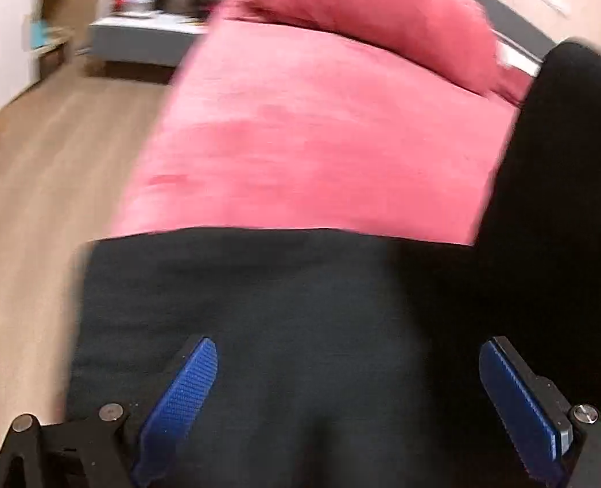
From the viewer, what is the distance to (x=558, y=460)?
0.055 m

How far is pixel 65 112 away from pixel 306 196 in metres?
1.182

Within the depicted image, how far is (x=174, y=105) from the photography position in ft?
1.421

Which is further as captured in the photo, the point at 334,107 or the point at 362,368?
the point at 334,107

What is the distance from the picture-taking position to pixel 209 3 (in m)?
1.273

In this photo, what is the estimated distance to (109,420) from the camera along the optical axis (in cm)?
7.3

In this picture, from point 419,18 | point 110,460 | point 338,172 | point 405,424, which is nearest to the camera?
point 110,460

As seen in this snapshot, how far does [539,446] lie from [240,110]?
1.473ft

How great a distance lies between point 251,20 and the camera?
0.759 metres

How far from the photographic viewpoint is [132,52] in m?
1.204

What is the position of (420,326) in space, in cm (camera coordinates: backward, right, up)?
(-25.0, 8.8, -6.2)

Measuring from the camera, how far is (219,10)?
0.876 metres

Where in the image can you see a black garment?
(292, 326)

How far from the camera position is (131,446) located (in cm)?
6.7

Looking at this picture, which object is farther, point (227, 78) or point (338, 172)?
point (227, 78)

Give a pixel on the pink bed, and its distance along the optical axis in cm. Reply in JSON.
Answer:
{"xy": [326, 137], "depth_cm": 43.2}

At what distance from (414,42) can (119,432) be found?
107.9 cm

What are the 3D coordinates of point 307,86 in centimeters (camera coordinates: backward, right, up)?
(-52.6, 0.6, 24.8)

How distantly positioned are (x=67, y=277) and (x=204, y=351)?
2.438 feet
